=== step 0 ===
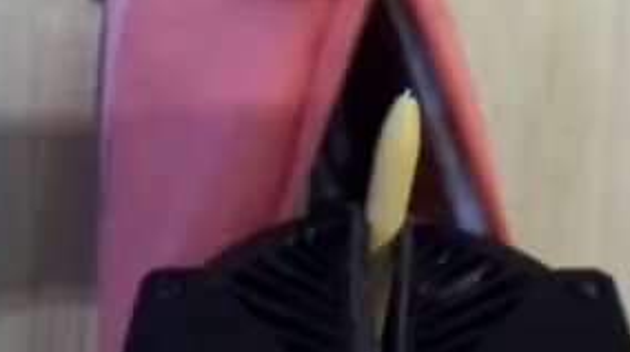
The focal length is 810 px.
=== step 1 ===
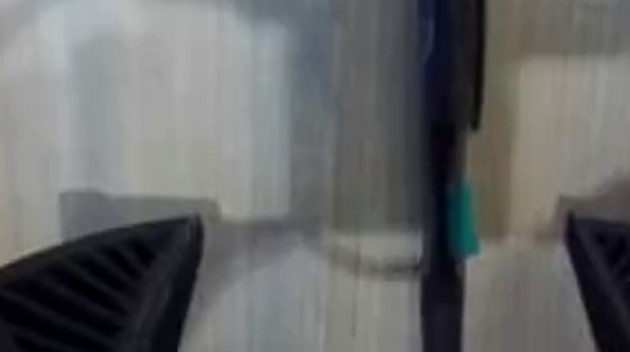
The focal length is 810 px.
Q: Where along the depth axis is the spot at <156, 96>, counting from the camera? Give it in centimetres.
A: 21.8 centimeters
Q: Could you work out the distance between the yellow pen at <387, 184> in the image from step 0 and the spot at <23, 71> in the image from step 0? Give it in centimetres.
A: 12.7 centimeters
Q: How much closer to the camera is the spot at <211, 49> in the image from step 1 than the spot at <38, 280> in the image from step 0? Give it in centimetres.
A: 4.3 centimeters
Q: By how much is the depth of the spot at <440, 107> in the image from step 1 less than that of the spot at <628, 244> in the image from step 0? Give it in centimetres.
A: 14.8 centimeters
